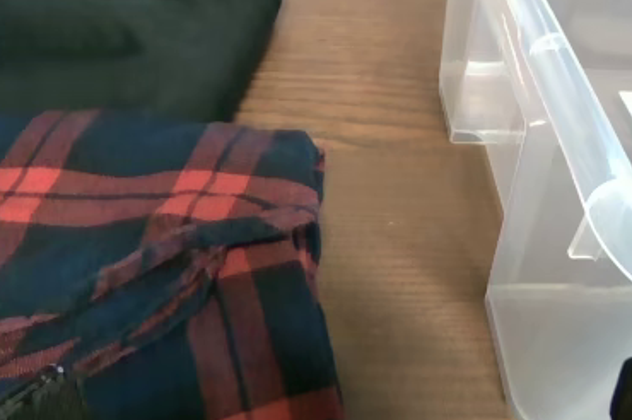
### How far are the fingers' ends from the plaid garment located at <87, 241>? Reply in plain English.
The plaid garment located at <87, 241> lies roughly 147 mm from the fingertips.

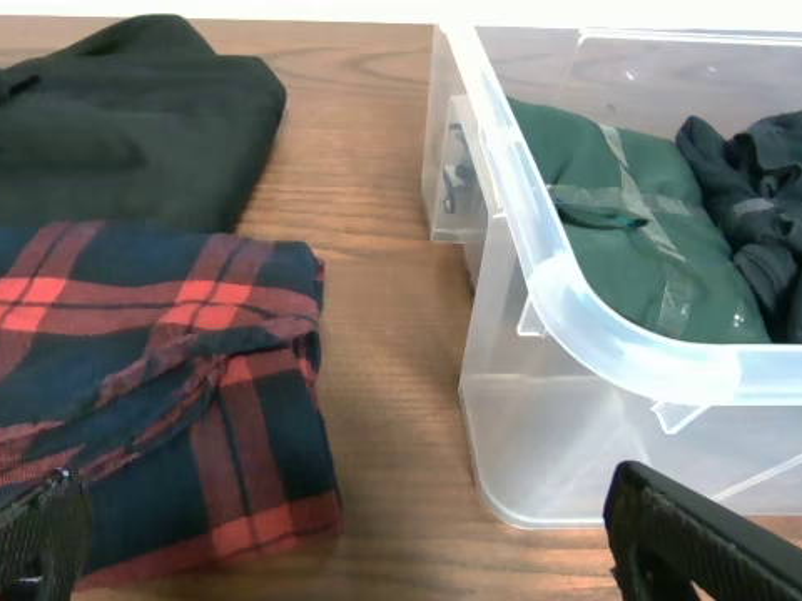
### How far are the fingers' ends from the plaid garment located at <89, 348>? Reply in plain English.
The plaid garment located at <89, 348> lies roughly 149 mm from the fingertips.

